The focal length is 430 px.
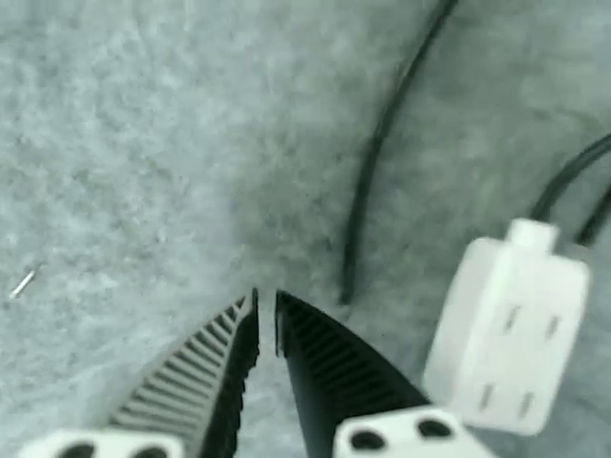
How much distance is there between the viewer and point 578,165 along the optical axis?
12.2cm

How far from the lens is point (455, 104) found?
0.384 feet

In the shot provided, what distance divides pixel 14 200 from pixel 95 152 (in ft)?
0.087

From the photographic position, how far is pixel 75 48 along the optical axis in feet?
0.359

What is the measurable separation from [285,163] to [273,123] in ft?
0.037

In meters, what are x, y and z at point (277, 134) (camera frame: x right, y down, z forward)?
(-0.007, -0.025, 0.117)

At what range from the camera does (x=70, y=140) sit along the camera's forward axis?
115 mm

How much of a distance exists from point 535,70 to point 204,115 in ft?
0.292

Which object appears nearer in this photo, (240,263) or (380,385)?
(380,385)

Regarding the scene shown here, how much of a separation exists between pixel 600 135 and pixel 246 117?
0.322ft

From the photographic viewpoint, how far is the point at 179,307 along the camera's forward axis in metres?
0.127

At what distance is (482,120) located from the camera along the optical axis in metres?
0.118

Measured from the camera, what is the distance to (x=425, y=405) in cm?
8.0

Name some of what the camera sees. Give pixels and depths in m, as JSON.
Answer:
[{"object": "white socket block", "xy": [505, 333], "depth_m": 0.112}]

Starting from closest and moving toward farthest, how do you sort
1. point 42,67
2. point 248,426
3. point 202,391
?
point 202,391 < point 42,67 < point 248,426

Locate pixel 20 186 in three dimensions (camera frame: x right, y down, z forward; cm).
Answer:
(-7.7, -1.1, 11.7)

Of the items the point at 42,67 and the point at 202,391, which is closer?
the point at 202,391

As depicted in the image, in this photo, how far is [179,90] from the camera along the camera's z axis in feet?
0.371
